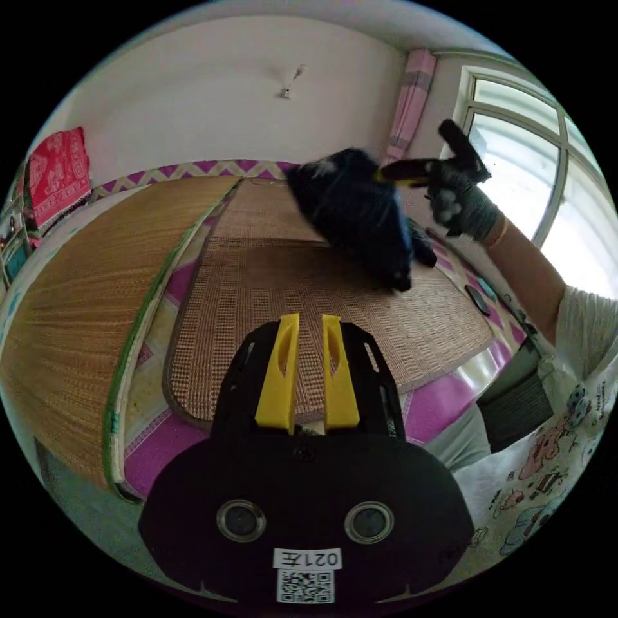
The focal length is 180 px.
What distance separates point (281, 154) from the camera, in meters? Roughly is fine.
Approx. 1.84 meters.
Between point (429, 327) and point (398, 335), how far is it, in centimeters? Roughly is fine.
Approx. 16 centimeters.
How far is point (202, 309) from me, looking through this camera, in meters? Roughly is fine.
Approx. 0.39 meters.
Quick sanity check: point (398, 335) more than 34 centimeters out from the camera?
Yes.
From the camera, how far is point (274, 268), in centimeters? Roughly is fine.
Approx. 56 centimeters.
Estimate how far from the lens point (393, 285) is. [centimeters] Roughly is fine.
Approx. 62 centimeters.
